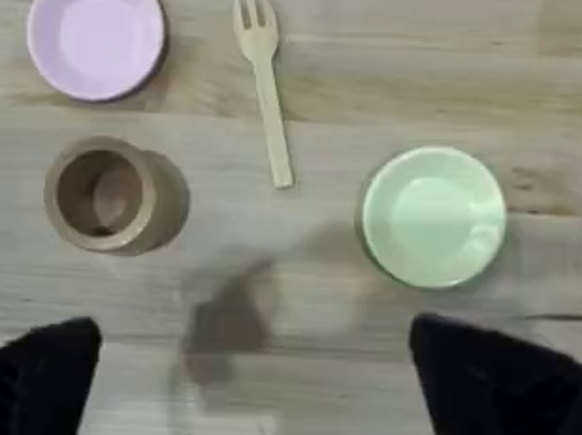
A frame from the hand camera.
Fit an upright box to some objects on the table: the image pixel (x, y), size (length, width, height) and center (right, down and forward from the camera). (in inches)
brown wooden cup: [104, 194]; [2.5, 2.2, 2.3]; [-3.6, -0.3, 14.7] in

